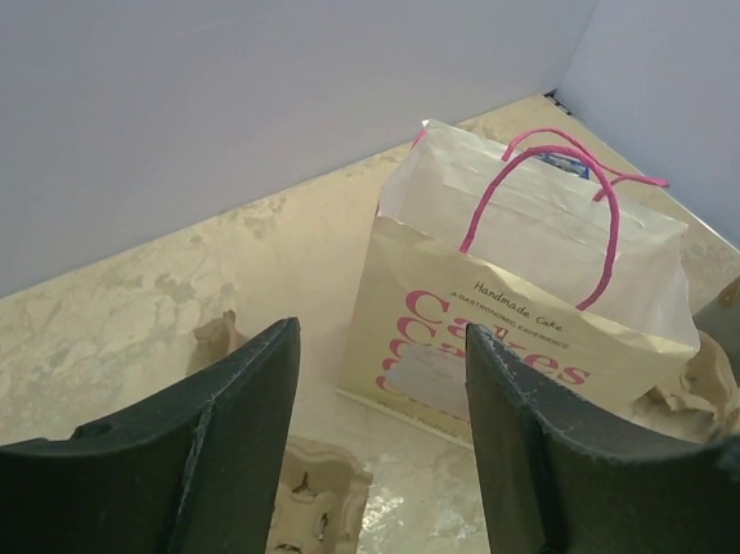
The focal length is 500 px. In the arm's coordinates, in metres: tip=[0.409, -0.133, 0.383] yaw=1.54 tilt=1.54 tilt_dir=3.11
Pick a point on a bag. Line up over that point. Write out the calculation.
Bag: at (624, 336)
Going straight down, the gripper lands at: (337, 538)
Gap right in the picture ≈ 0.155 m
Gap up in the picture ≈ 0.075 m
Picture right, in the arm's axes = (cos(yaw), sin(yaw)) = (cos(1.54), sin(1.54)) = (0.031, 1.000)
Picture up, in the arm's axes = (-sin(yaw), cos(yaw)) = (-1.000, 0.031)
Move = gap right · picture right + gap up · picture up = 0.155 · (0.031, 1.000) + 0.075 · (-1.000, 0.031) = (-0.070, 0.157) m
Goal = tip + move = (0.409, -0.133) + (-0.070, 0.157) = (0.339, 0.024) m
Length of the move = √((-0.070)² + 0.157²) = 0.172 m
Lined up before the move (within 0.02 m)? 0.172 ≥ 0.02, so no
